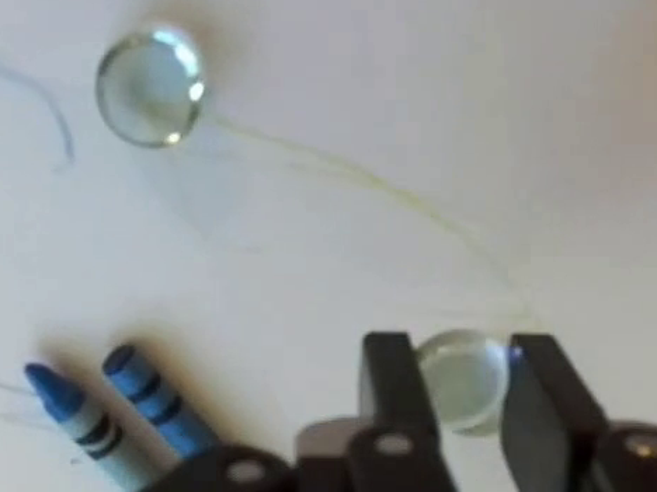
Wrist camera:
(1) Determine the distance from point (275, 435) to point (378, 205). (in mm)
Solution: 54 millimeters
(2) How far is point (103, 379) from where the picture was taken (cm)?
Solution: 20.0 centimeters
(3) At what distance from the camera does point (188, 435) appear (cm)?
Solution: 19.9 centimeters
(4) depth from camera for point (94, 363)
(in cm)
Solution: 19.9 centimeters
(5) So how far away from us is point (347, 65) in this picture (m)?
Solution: 0.178 meters
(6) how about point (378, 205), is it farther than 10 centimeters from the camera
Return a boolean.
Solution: True
